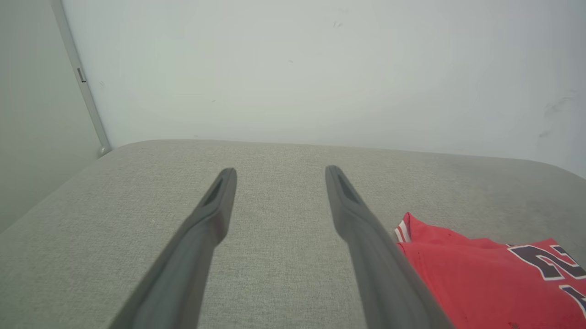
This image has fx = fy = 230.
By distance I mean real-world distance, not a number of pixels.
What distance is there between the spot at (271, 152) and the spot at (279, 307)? Approx. 11.9 in.
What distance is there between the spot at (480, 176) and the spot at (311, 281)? Approx. 16.3 in.
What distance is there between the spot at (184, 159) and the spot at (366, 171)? Approx. 13.3 in.
